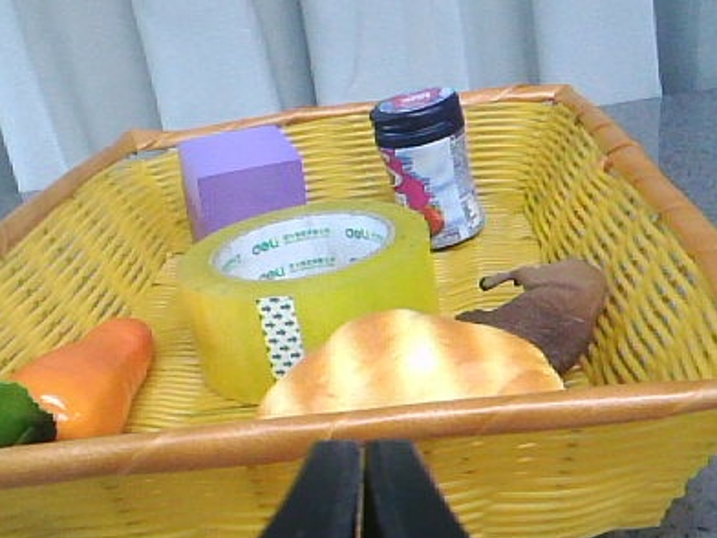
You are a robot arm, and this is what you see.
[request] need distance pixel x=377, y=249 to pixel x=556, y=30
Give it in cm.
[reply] I'd say 41.8 centimetres.
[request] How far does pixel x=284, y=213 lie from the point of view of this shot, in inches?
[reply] 17.1 inches, roughly.
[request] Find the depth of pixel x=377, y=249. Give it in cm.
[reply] I'd say 37.0 centimetres.
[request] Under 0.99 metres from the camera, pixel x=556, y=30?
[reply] yep
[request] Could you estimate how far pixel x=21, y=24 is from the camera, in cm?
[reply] Looks like 71.8 centimetres.
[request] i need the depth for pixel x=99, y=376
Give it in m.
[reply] Maybe 0.339 metres.
